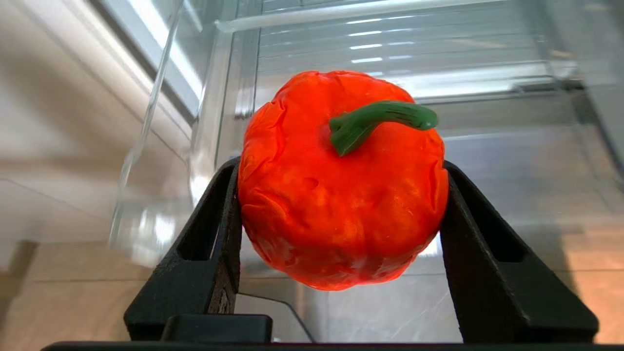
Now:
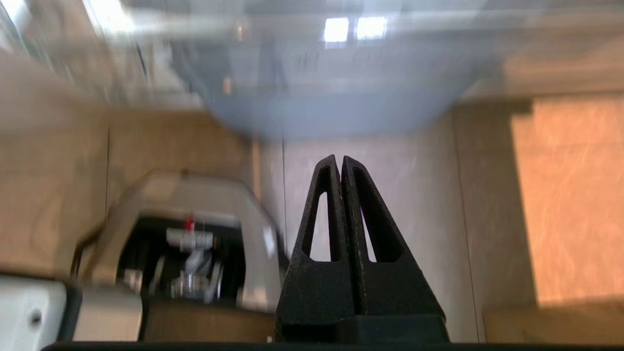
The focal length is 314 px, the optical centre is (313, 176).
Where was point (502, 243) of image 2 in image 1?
out of view
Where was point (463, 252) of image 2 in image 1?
out of view
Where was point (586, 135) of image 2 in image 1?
out of view
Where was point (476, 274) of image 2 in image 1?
out of view
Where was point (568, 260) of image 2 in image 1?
out of view
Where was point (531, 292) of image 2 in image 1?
out of view
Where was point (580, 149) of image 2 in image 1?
out of view
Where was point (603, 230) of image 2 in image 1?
out of view
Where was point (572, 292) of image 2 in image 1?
out of view
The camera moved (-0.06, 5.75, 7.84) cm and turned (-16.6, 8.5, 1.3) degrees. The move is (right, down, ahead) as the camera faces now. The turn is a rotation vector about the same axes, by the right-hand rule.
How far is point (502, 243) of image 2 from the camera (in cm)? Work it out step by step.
In image 1: out of view, so can't triangulate
Estimated depth: about 105.2 cm
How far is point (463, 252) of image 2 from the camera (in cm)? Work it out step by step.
In image 1: out of view, so can't triangulate
Estimated depth: about 105.5 cm
